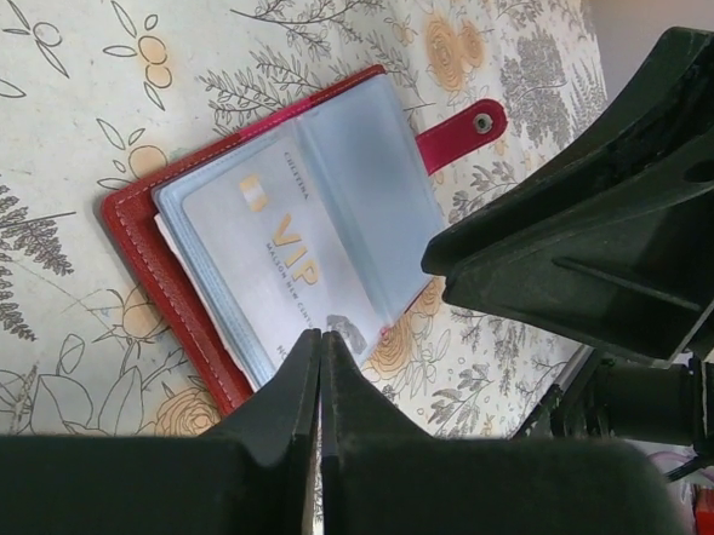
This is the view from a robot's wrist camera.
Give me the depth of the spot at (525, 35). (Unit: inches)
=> 16.4in or so.
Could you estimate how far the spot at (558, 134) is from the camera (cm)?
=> It's 45.4cm away.
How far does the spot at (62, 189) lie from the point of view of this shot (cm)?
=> The camera is 13.4cm from the spot at (62, 189).
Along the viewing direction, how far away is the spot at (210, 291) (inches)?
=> Approximately 6.2in.
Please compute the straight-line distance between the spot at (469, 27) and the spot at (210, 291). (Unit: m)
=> I'd say 0.270m.
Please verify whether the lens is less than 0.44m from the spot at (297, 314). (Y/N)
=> Y.
